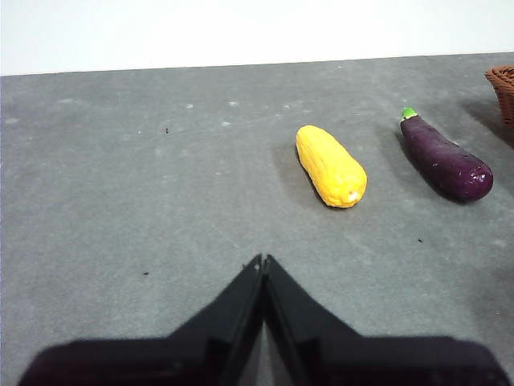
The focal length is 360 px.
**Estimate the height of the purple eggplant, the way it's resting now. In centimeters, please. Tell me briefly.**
The purple eggplant rises 4 cm from the table.

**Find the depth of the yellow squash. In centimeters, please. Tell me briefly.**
The yellow squash is at a depth of 32 cm.

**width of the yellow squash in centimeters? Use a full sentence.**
The span of the yellow squash from edge to edge is 4 cm.

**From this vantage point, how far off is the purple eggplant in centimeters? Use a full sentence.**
The distance from the camera to the purple eggplant is 33 cm.

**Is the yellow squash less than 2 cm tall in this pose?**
no

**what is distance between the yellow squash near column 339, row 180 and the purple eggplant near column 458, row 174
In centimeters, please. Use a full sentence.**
The distance from the yellow squash near column 339, row 180 to the purple eggplant near column 458, row 174 is 11 cm.

